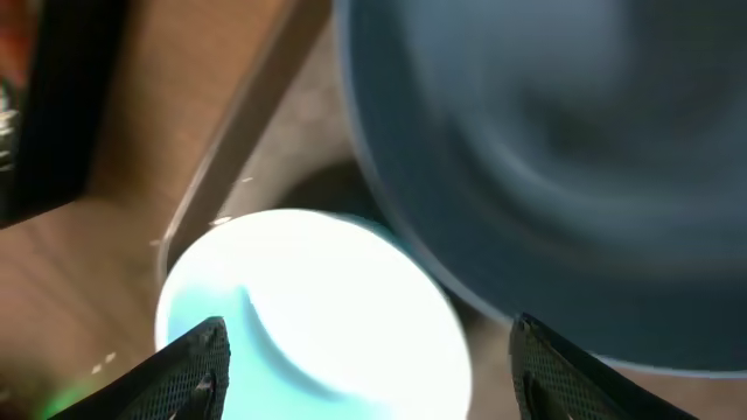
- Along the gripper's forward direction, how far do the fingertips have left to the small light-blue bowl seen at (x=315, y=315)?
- The small light-blue bowl seen at (x=315, y=315): 7.4 centimetres.
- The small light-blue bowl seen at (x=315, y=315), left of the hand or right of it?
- I'd say left.
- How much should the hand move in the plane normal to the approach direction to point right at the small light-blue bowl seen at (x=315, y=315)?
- Move 2.7 centimetres left and 5.3 centimetres down.
